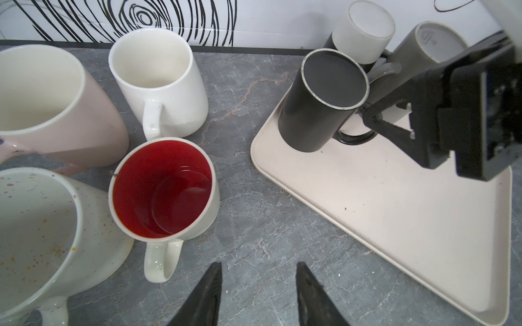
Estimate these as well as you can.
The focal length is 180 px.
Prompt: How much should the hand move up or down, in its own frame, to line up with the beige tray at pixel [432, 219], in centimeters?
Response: 9.7 centimetres down.

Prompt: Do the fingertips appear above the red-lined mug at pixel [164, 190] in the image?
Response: No.

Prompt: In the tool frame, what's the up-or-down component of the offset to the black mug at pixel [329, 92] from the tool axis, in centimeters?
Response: 6.7 centimetres up.

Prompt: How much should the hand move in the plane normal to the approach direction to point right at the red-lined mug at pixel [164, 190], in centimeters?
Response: 11.3 centimetres to the left; 3.7 centimetres down.

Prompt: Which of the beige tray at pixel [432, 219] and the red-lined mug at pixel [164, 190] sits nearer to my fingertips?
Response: The red-lined mug.

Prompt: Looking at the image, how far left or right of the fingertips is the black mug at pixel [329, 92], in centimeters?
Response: 7.6 centimetres to the right.

